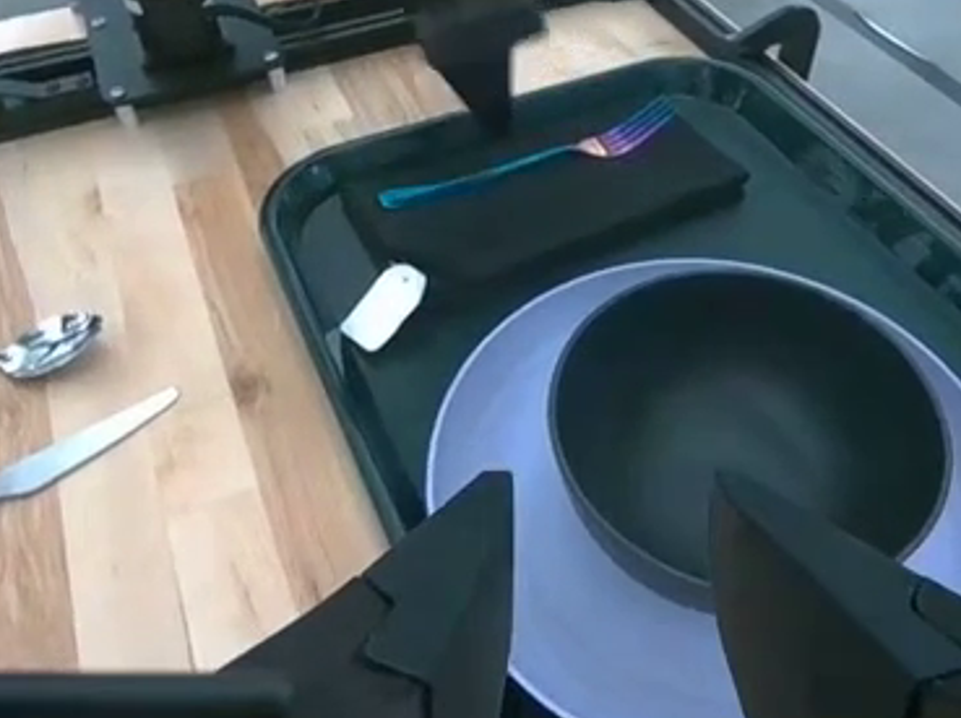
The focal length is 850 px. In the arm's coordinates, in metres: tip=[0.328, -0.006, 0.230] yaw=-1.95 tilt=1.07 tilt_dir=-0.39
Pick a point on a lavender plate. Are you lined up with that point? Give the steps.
Lavender plate: pixel (480, 446)
Going straight down, the gripper lands: below the image
Offset right in the image ≈ -0.032 m
Offset up in the image ≈ 0.166 m
Image right, in the arm's axes = (cos(yaw), sin(yaw)) = (cos(-1.95), sin(-1.95)) = (-0.370, -0.929)
Image up, in the arm's axes = (-sin(yaw), cos(yaw)) = (0.929, -0.370)
Move = offset right × image right + offset up × image up = -0.032 × (-0.370, -0.929) + 0.166 × (0.929, -0.370) = (0.166, -0.032) m
Goal = tip + move = (0.328, -0.006) + (0.166, -0.032) = (0.494, -0.038) m
Length of the move = √(0.166² + (-0.032)²) = 0.169 m
Lined up (within 0.02 m)? 0.169 ≥ 0.02, so no
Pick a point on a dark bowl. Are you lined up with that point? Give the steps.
Dark bowl: pixel (751, 414)
Going straight down, the gripper lands: below the image
Offset right in the image ≈ 0.090 m
Offset up in the image ≈ 0.171 m
Image right, in the arm's axes = (cos(yaw), sin(yaw)) = (cos(-1.95), sin(-1.95)) = (-0.370, -0.929)
Image up, in the arm's axes = (-sin(yaw), cos(yaw)) = (0.929, -0.370)
Move = offset right × image right + offset up × image up = 0.090 × (-0.370, -0.929) + 0.171 × (0.929, -0.370) = (0.126, -0.147) m
Goal = tip + move = (0.328, -0.006) + (0.126, -0.147) = (0.454, -0.153) m
Length of the move = √(0.126² + (-0.147)²) = 0.194 m
Lined up (within 0.02 m)? 0.194 ≥ 0.02, so no
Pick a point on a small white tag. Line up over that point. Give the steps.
Small white tag: pixel (384, 308)
Going straight down, the gripper lands: below the image
Offset right in the image ≈ -0.088 m
Offset up in the image ≈ 0.263 m
Image right, in the arm's axes = (cos(yaw), sin(yaw)) = (cos(-1.95), sin(-1.95)) = (-0.370, -0.929)
Image up, in the arm's axes = (-sin(yaw), cos(yaw)) = (0.929, -0.370)
Move = offset right × image right + offset up × image up = -0.088 × (-0.370, -0.929) + 0.263 × (0.929, -0.370) = (0.277, -0.016) m
Goal = tip + move = (0.328, -0.006) + (0.277, -0.016) = (0.605, -0.022) m
Length of the move = √(0.277² + (-0.016)²) = 0.277 m
Lined up before the move (within 0.02 m)? 0.277 ≥ 0.02, so no
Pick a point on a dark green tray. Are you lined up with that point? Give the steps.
Dark green tray: pixel (300, 248)
Going straight down, the gripper lands: below the image
Offset right in the image ≈ -0.146 m
Offset up in the image ≈ 0.323 m
Image right, in the arm's axes = (cos(yaw), sin(yaw)) = (cos(-1.95), sin(-1.95)) = (-0.370, -0.929)
Image up, in the arm's axes = (-sin(yaw), cos(yaw)) = (0.929, -0.370)
Move = offset right × image right + offset up × image up = -0.146 × (-0.370, -0.929) + 0.323 × (0.929, -0.370) = (0.354, 0.016) m
Goal = tip + move = (0.328, -0.006) + (0.354, 0.016) = (0.682, 0.010) m
Length of the move = √(0.354² + 0.016²) = 0.354 m
Lined up (within 0.02 m)? 0.354 ≥ 0.02, so no
